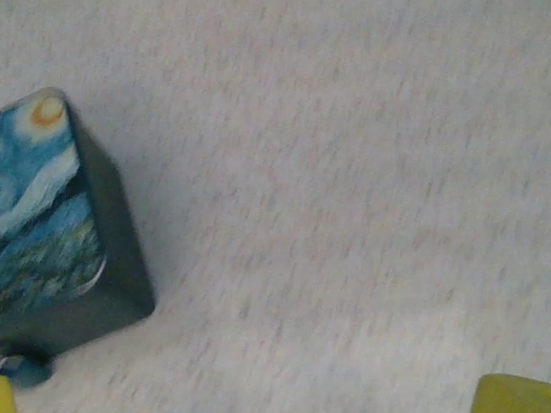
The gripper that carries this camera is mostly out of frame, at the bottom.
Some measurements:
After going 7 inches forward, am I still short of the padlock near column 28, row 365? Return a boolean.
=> false
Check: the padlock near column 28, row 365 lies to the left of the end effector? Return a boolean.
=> true
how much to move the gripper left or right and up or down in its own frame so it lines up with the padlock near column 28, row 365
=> left by 4.6 inches / down by 4.5 inches
